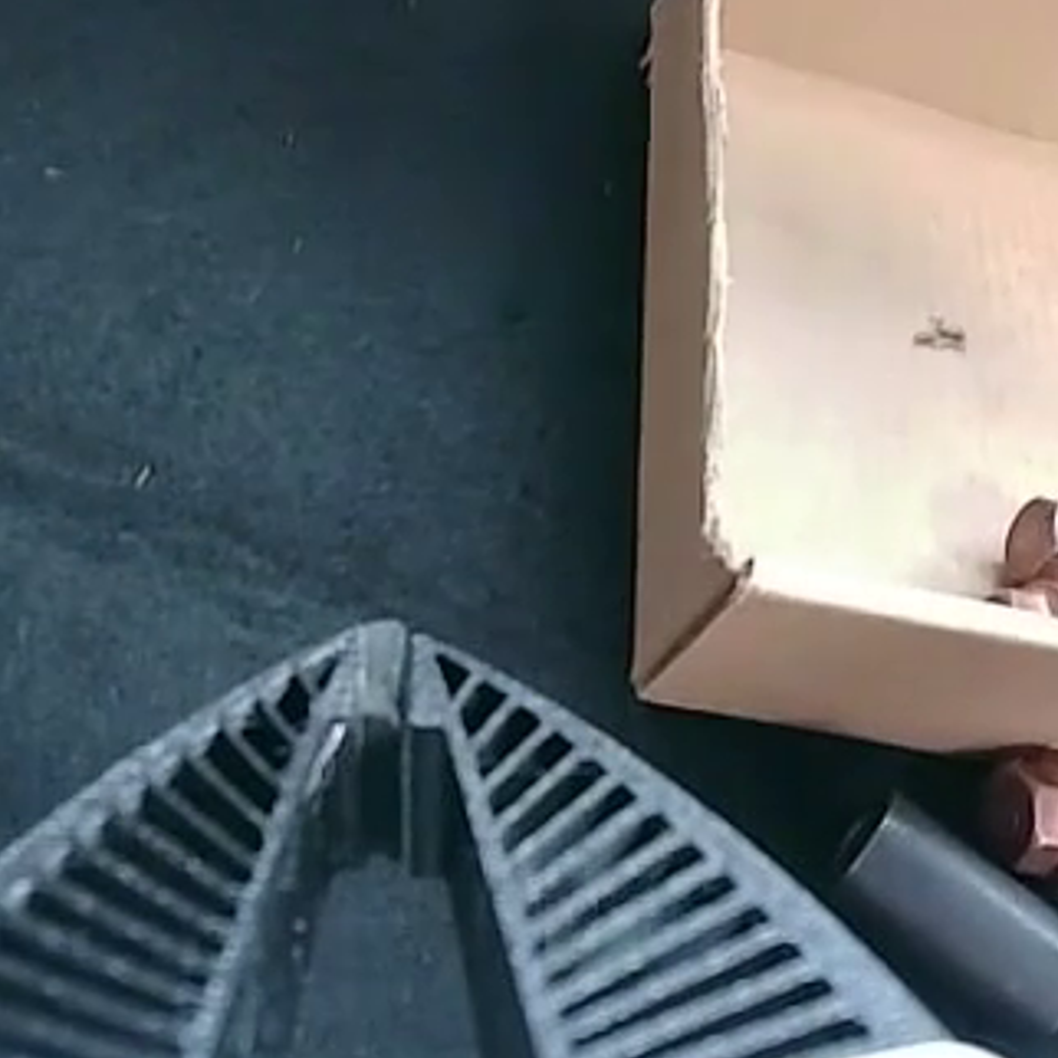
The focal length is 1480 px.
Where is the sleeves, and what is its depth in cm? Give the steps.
Location: (970, 911)
Edges: (927, 973), (1002, 873)
Span in pixels = sqrt((1002 - 927)^2 + (973 - 873)^2) = 125 px
Real span: about 2.2 cm
Distance = focal length * real span / span in pixels = 1480 * 2.2 / 125 = 26.0 cm
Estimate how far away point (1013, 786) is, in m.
0.29
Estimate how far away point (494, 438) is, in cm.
31.1
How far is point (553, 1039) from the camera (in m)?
0.09
